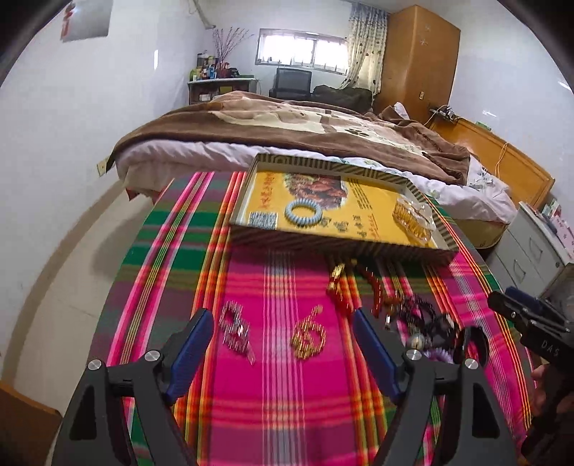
Question: The yellow tray seen at 341,247 is less than 30 cm from camera, true?
Answer: yes

Question: What's the spatial distance between the surface at 377,77 and the yellow tray seen at 341,247? A rough figure will do.
Answer: Looks like 283 cm.

Question: Looking at this photo, what's the depth of the plaid table seen at 201,258? A rough figure will do.
Answer: Around 24 cm.

Question: I need the depth offset of the surface at 377,77 relative to the surface at 465,193, please. A rough figure will do.
Answer: 117 cm behind.

Question: Between the plaid table seen at 201,258 and the surface at 465,193, what's the distance? A rough figure will do.
Answer: ~101 cm

Question: From the surface at 359,163, how far is the surface at 316,192? A rough figure will do.
Answer: 39 cm or so.

Question: I want the one farther from the camera, the surface at 379,291 or the surface at 273,343.
Answer: The surface at 379,291, it's more distant.

